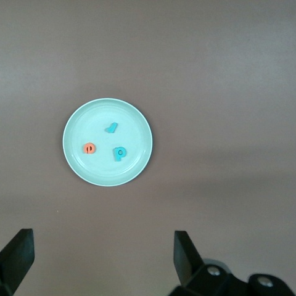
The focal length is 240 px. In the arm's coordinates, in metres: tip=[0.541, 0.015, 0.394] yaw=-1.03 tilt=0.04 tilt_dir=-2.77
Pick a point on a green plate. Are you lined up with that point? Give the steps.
Green plate: pixel (76, 167)
Spot straight below the gripper: (116, 148)
Gap right in the picture ≈ -0.092 m
Gap up in the picture ≈ -0.041 m
Picture right, in the arm's axes = (cos(yaw), sin(yaw)) = (cos(-1.03), sin(-1.03)) = (0.515, -0.857)
Picture up, in the arm's axes = (-sin(yaw), cos(yaw)) = (0.857, 0.515)
Move = gap right * picture right + gap up * picture up = -0.092 * (0.515, -0.857) + (-0.041) * (0.857, 0.515) = (-0.083, 0.058) m
Target = tip + move = (0.541, 0.015) + (-0.083, 0.058) = (0.458, 0.073) m
Distance to move = sqrt((-0.083)^2 + 0.058^2) = 0.101 m
Lined up (within 0.02 m)? 0.101 >= 0.02, so no
